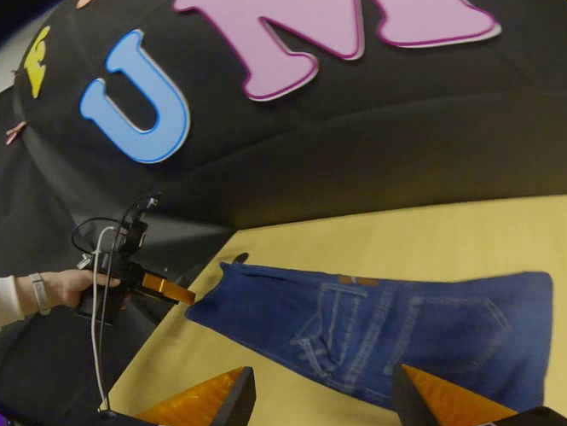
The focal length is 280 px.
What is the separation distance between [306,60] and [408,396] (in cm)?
39.1

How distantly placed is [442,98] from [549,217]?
0.260 meters

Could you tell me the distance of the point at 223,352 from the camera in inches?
15.89

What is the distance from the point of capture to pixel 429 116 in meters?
0.303

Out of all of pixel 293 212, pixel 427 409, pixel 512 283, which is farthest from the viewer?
pixel 293 212

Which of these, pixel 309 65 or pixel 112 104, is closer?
pixel 309 65

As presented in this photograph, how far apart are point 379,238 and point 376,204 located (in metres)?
0.078

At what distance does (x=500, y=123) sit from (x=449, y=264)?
238mm

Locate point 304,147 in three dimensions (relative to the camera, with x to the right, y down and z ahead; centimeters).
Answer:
(3.2, -12.0, 42.7)

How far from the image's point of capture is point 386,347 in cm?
24.1

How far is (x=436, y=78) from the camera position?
0.256 meters

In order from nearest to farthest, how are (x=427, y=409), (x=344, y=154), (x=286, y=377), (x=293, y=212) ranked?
(x=427, y=409) < (x=286, y=377) < (x=344, y=154) < (x=293, y=212)

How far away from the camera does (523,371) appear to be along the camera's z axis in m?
0.126

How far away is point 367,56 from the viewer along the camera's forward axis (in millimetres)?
272

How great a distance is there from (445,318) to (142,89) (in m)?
0.612

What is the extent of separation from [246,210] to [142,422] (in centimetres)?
59.4

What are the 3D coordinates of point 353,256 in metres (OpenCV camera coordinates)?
(0.120, 0.084, 0.451)

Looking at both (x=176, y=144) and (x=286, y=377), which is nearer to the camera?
(x=286, y=377)

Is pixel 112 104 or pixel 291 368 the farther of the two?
pixel 112 104

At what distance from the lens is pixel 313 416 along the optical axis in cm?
21.9

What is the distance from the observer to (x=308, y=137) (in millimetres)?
407

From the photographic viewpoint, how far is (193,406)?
8.8 cm

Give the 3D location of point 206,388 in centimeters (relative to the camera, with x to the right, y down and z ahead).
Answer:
(-4.3, 9.7, 10.6)
